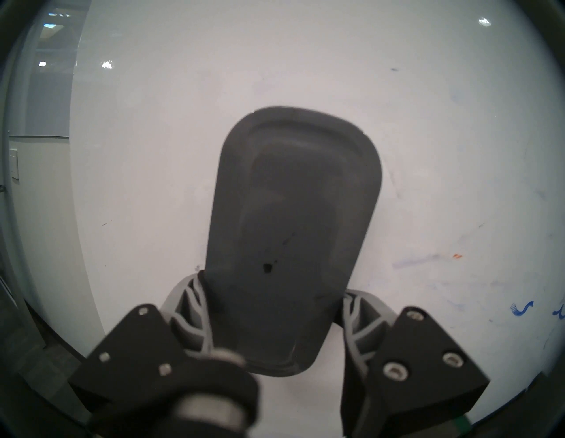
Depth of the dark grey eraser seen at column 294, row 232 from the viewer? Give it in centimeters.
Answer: Approx. 8.6cm
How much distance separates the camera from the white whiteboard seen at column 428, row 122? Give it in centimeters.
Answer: Approx. 7.9cm
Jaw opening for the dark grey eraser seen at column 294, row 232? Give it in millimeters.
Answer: Approx. 65mm
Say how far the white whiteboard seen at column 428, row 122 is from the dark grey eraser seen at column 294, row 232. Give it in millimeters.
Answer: Approx. 71mm
